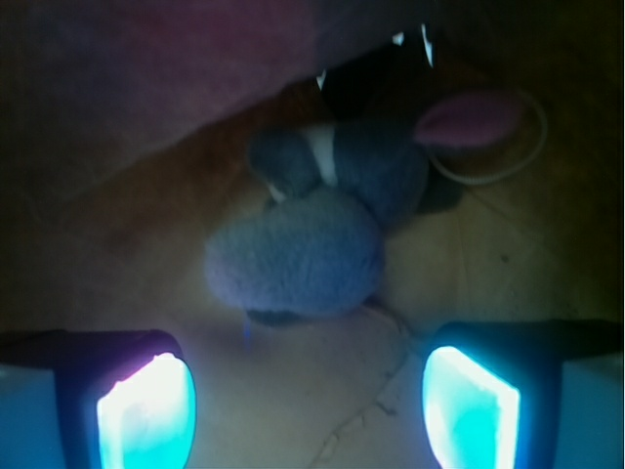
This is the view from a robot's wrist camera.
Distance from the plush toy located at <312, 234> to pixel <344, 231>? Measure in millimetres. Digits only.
7
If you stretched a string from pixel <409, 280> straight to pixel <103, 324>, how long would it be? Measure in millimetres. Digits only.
100
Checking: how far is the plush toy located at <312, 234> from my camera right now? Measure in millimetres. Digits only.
57
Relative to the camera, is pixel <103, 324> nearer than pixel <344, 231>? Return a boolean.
False
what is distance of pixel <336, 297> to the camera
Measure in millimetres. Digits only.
61
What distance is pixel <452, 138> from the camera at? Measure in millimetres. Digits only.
70
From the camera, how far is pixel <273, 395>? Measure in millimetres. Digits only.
103
